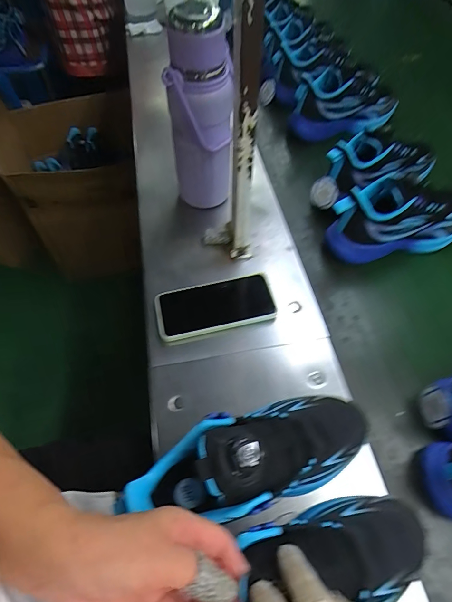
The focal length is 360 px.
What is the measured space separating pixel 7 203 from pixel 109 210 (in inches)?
14.96

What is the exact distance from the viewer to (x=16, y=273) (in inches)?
60.18

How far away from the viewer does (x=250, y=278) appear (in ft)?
1.722

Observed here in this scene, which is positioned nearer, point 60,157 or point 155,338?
point 155,338

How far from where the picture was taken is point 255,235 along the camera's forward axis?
572 millimetres

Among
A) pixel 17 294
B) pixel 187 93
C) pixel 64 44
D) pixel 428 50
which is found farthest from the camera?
pixel 17 294

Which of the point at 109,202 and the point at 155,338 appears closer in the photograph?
the point at 155,338

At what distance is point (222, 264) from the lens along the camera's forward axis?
0.547 metres

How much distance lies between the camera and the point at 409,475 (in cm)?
40.5

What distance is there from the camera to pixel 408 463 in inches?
16.14

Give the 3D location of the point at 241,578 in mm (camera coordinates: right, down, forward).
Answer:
(11, 193, 241)

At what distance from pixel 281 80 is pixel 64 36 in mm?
794

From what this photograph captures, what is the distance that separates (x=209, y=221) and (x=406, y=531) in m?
0.480

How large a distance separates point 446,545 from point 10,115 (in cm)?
140.6

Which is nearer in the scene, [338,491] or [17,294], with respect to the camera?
[338,491]

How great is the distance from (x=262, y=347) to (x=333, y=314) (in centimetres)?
12.8

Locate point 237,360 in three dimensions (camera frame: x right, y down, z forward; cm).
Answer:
(1.5, 7.9, 46.3)

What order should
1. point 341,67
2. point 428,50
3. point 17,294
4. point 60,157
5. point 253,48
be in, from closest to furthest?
point 253,48 < point 341,67 < point 428,50 < point 60,157 < point 17,294

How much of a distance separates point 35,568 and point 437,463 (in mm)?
373

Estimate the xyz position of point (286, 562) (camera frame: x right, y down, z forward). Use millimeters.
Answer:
(42, 182, 241)

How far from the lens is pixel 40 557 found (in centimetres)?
20.3

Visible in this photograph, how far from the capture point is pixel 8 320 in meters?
1.625

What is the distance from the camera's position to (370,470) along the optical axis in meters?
0.391
